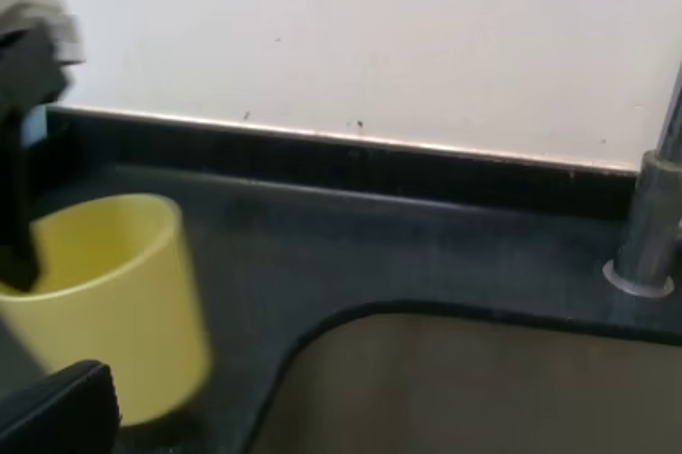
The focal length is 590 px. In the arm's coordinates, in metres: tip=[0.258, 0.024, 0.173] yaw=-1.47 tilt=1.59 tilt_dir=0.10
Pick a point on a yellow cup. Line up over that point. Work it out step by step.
Yellow cup: pixel (109, 310)
Spot straight below the gripper: below the image
Offset right in the image ≈ -0.111 m
Offset up in the image ≈ 0.106 m
Image right, in the arm's axes = (cos(yaw), sin(yaw)) = (cos(-1.47), sin(-1.47)) = (0.101, -0.995)
Image up, in the arm's axes = (-sin(yaw), cos(yaw)) = (0.995, 0.101)
Move = offset right × image right + offset up × image up = -0.111 × (0.101, -0.995) + 0.106 × (0.995, 0.101) = (0.094, 0.121) m
New position = tip + move = (0.258, 0.024) + (0.094, 0.121) = (0.352, 0.145) m
Distance to move = √(0.094² + 0.121²) = 0.153 m
Lined up before the move (within 0.02 m)? 0.153 ≥ 0.02, so no
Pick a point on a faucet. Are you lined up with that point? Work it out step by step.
Faucet: pixel (675, 218)
Spot straight below the gripper: below the image
Offset right in the image ≈ 0.176 m
Offset up in the image ≈ 0.266 m
Image right, in the arm's axes = (cos(yaw), sin(yaw)) = (cos(-1.47), sin(-1.47)) = (0.101, -0.995)
Image up, in the arm's axes = (-sin(yaw), cos(yaw)) = (0.995, 0.101)
Move = offset right × image right + offset up × image up = 0.176 × (0.101, -0.995) + 0.266 × (0.995, 0.101) = (0.282, -0.148) m
New position = tip + move = (0.258, 0.024) + (0.282, -0.148) = (0.540, -0.124) m
Distance to move = √(0.282² + (-0.148)²) = 0.318 m
Lined up (within 0.02 m)? 0.318 ≥ 0.02, so no
